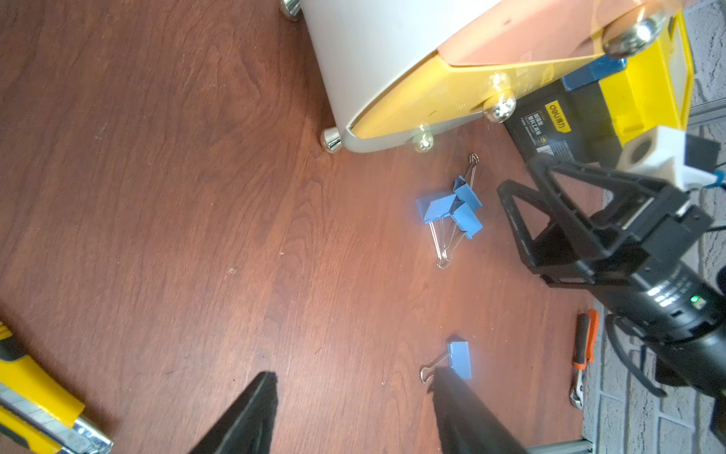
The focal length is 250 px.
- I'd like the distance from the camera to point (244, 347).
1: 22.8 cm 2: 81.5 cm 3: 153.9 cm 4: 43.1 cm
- 1
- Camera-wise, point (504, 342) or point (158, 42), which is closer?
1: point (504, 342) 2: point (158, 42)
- 2
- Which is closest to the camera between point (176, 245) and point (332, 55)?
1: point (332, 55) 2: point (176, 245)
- 1
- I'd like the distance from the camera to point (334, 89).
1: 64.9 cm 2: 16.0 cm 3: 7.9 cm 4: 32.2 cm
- 2
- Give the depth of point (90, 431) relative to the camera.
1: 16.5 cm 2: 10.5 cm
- 1
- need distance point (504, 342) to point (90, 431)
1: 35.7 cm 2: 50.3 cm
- 2
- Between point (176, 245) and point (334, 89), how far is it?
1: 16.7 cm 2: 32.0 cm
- 1
